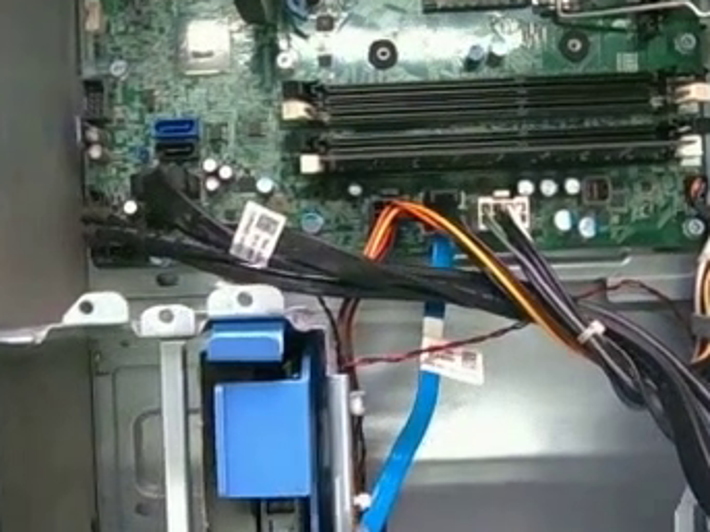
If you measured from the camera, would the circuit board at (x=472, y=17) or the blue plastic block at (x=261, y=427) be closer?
blue plastic block
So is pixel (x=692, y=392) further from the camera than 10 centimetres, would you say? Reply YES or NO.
YES
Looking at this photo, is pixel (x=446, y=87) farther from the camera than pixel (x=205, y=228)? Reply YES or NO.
YES
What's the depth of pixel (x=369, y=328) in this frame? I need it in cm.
34.3
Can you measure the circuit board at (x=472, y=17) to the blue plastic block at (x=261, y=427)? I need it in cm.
21.2
